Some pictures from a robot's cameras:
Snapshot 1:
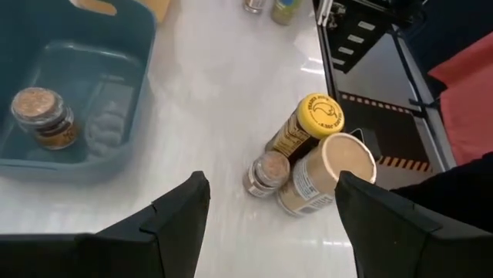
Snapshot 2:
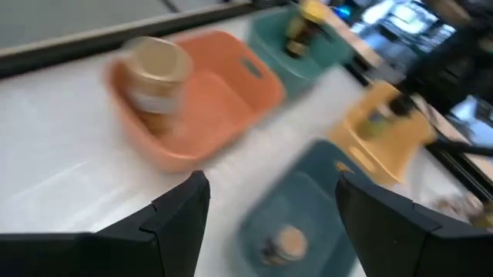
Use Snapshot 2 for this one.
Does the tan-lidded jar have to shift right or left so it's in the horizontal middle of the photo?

Right.

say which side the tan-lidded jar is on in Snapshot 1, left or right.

Right.

